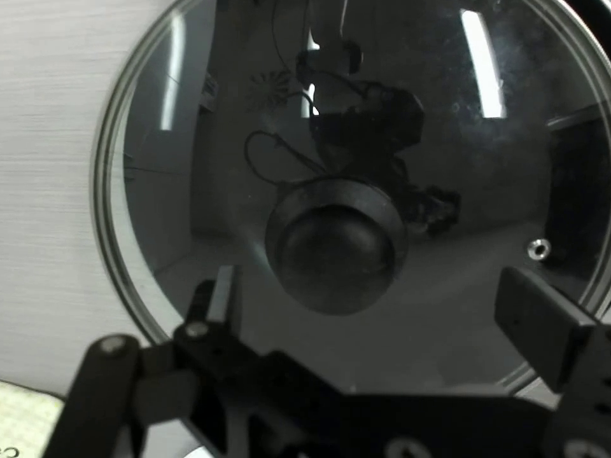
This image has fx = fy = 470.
Question: Which one is more distant from the lens: the knob at pixel (336, 257) or the point at (10, 127)?
a) the point at (10, 127)
b) the knob at pixel (336, 257)
Answer: a)

Question: If I drew a straight line from the knob at pixel (336, 257) to the point at (75, 256), how long would it be?
a) 12.5 inches
b) 21.1 inches
Answer: a)

Question: How far back from the lens is the point at (231, 296)?
a) 5.3 inches
b) 9.4 inches
Answer: a)

Question: what is distance of the point at (174, 371) to the camera
a) 7.5 inches
b) 4.3 inches
c) 1.4 inches
d) 2.5 inches
Answer: b)

Question: What's the range from the camera to the point at (75, 256)?
a) 9.4 inches
b) 16.0 inches
Answer: b)

